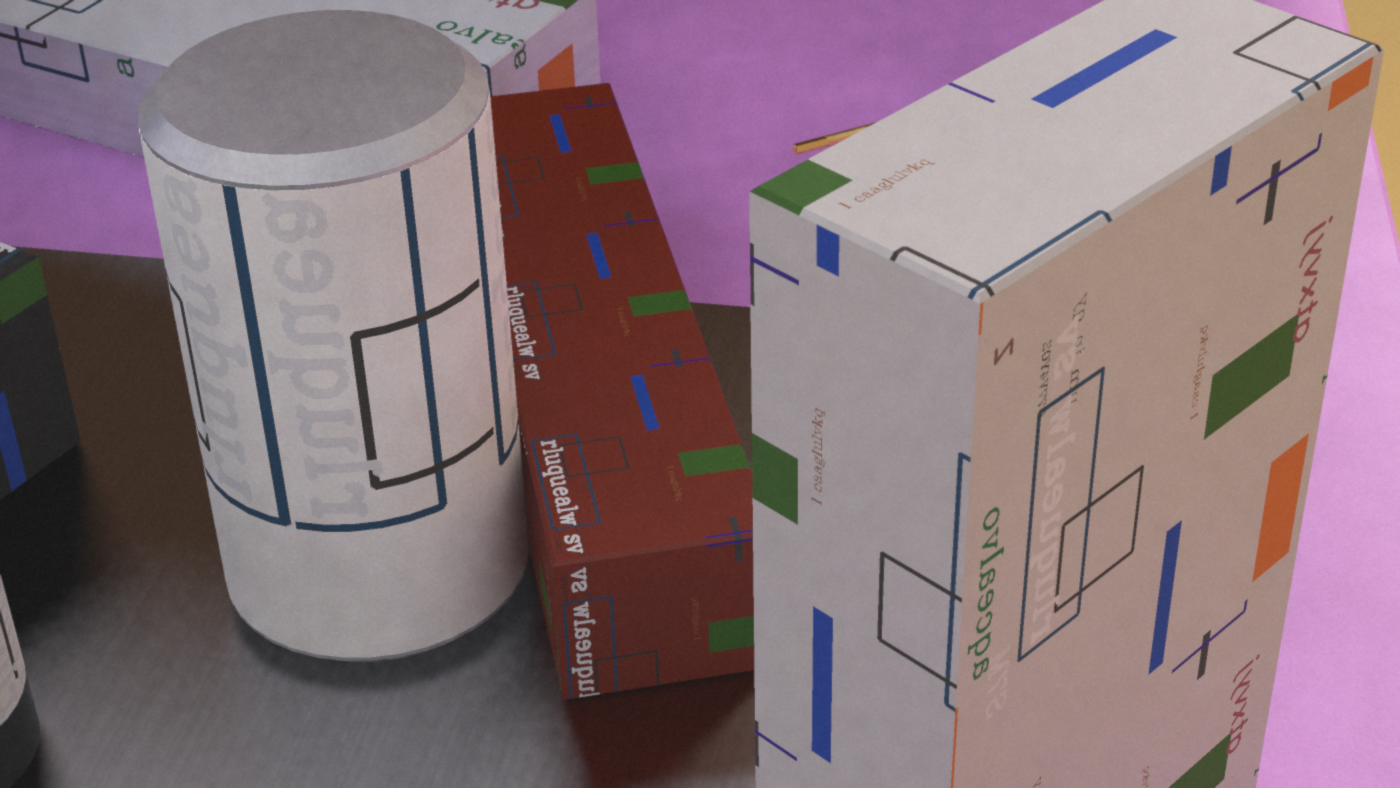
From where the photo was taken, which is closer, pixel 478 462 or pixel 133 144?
pixel 478 462

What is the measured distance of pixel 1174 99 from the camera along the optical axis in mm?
298

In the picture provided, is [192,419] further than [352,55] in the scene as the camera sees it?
Yes

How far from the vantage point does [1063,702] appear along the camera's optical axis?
12.69 inches

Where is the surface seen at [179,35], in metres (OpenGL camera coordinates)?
(-0.148, 0.102, -0.633)

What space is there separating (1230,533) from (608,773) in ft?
0.495

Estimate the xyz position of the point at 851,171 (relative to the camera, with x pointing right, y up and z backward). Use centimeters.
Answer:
(1.9, 2.8, -28.5)

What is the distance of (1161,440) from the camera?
1.018 ft

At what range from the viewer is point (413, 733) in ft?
1.480

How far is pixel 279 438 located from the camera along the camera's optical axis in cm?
43.1

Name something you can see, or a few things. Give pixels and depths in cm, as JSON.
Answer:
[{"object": "box", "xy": [616, 411], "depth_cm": 47.6}]

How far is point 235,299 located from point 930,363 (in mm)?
183

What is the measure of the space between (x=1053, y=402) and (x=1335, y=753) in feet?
0.626

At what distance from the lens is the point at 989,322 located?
0.264 metres

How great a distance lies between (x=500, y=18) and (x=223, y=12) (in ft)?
0.266

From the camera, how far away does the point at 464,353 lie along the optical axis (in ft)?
1.422

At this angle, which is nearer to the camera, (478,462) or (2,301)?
(478,462)

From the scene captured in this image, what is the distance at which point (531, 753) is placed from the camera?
44.6 cm
